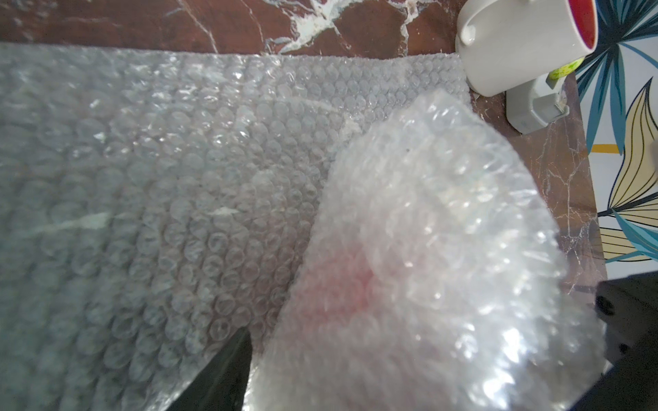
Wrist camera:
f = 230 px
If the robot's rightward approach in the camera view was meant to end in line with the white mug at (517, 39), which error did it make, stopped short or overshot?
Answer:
stopped short
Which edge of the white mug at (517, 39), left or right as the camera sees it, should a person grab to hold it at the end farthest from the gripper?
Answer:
right
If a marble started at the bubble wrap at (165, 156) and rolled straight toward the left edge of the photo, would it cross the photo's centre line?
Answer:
no
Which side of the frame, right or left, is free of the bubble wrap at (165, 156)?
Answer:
right
